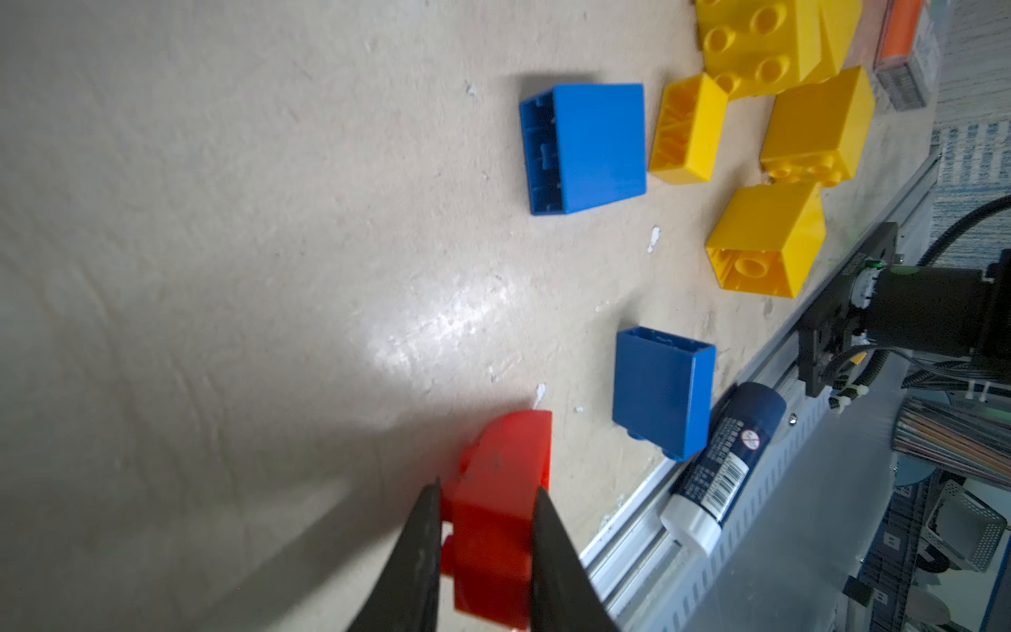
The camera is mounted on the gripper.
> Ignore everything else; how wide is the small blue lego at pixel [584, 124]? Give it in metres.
0.039 metres.
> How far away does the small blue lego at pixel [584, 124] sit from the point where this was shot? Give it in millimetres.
100 millimetres.
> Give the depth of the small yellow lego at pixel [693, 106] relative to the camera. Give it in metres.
0.134 metres.
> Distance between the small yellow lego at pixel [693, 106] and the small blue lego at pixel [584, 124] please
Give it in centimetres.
6.5 centimetres.
